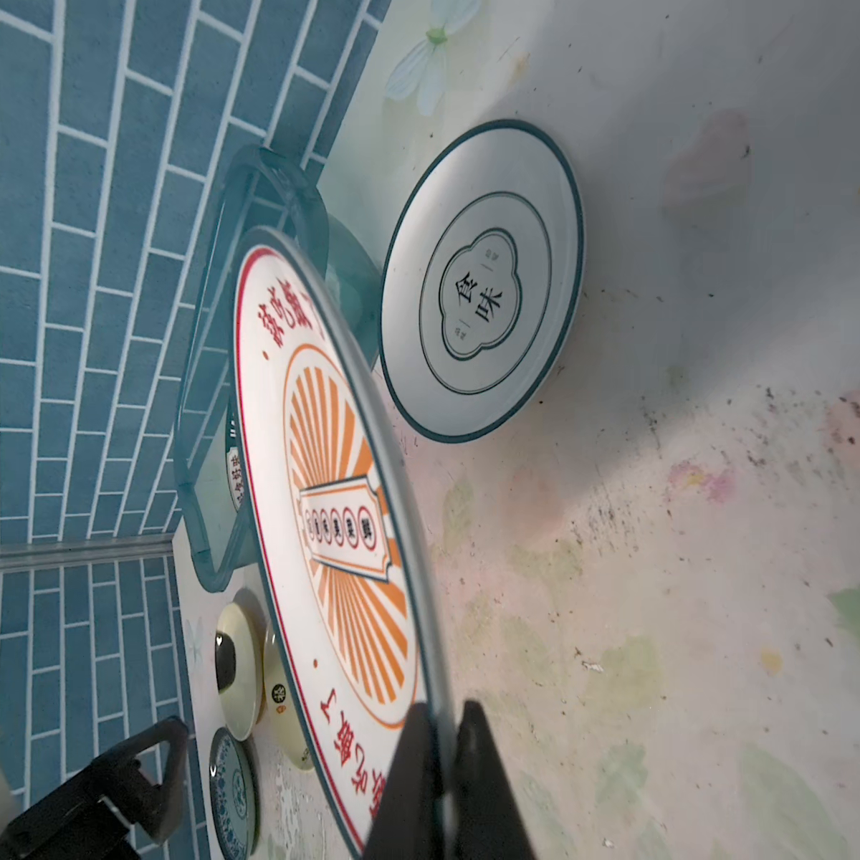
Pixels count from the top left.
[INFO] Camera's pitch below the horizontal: 39 deg
